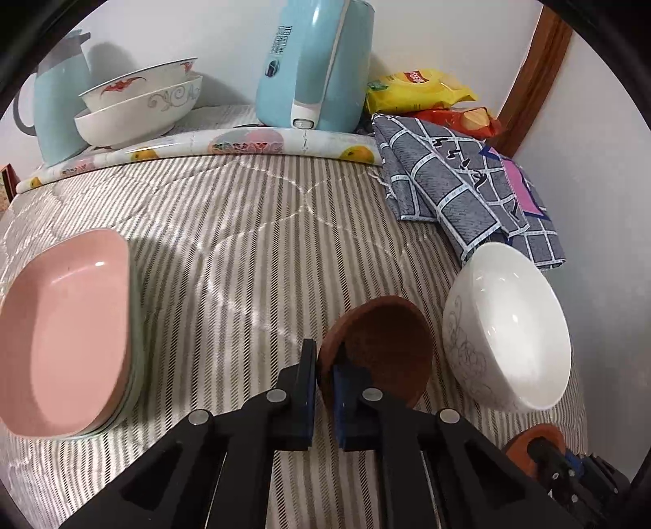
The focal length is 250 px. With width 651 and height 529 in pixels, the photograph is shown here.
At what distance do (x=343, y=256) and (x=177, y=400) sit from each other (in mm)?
152

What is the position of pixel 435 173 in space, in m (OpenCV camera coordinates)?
(0.096, -0.092, 0.182)

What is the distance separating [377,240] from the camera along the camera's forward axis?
0.205 meters

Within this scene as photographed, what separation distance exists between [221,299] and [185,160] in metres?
0.183

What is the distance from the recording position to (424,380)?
0.117m

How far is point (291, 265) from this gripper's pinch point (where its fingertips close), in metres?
0.069

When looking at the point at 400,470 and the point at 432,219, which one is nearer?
the point at 400,470

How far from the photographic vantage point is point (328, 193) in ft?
0.742

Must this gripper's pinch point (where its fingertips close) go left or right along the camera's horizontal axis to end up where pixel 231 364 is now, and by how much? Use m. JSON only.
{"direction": "left", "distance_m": 0.052}

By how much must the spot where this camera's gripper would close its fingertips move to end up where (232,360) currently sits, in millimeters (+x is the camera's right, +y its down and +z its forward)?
(-51, 10, 4)

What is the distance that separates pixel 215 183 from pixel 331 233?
12.2cm

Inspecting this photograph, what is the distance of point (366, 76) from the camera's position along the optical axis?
0.234m

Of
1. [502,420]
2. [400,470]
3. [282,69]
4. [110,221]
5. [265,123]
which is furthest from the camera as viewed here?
[265,123]

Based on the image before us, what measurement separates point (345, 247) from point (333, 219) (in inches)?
1.26

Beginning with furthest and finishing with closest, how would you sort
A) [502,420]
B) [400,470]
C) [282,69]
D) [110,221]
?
[282,69] → [110,221] → [502,420] → [400,470]

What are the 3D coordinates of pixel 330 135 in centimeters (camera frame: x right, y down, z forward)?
(0.9, -15.8, 23.6)

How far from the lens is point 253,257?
17.4cm

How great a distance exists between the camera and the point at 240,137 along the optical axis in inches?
8.60

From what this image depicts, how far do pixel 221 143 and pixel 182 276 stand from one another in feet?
0.507

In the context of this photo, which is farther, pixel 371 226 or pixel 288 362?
pixel 371 226

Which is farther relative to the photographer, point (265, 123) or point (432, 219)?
point (265, 123)

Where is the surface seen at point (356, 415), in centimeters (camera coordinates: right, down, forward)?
(1.1, 4.1, 6.9)

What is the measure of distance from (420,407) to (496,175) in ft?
0.916

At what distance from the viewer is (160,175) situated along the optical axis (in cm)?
20.6

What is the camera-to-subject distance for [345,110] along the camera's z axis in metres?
0.249

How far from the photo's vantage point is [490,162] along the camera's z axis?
23.2 centimetres

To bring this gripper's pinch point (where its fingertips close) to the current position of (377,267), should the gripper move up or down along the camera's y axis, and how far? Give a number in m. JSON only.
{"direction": "up", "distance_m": 0.046}
